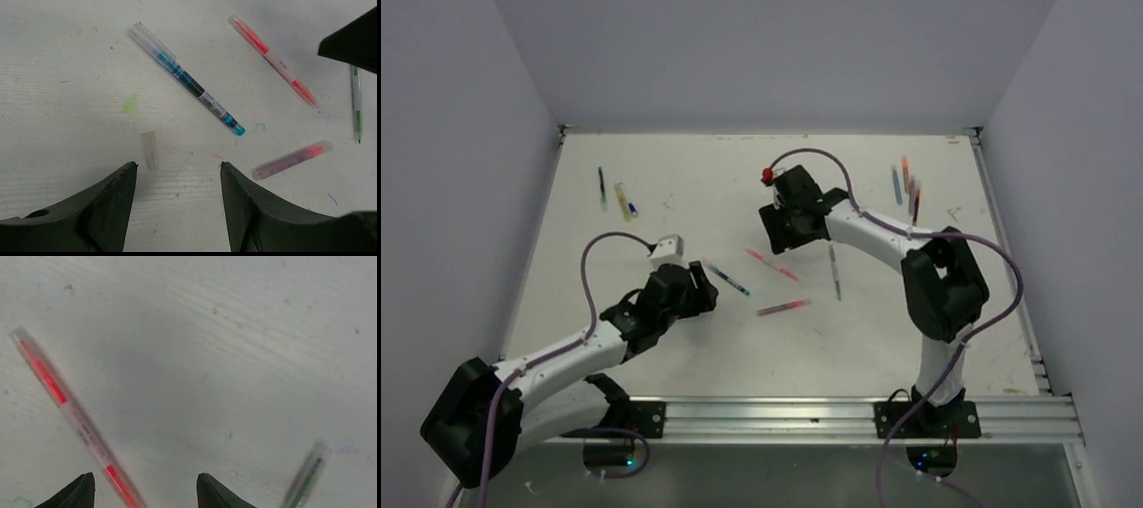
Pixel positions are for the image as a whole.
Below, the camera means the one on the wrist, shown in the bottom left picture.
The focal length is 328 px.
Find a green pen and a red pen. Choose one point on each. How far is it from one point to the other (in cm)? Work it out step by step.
Green pen: at (304, 480), depth ≈ 20.8 cm
Red pen: at (84, 428), depth ≈ 21.0 cm
Offset in the image plane ≈ 14.6 cm
Depth offset = 21.0 − 20.8 = 0.2 cm
Total distance = √(offset in the image plane² + depth offset²) = √(14.6² + 0.2²) = 14.6 cm
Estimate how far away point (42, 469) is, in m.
0.222
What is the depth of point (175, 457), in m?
0.211
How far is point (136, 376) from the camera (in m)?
0.200
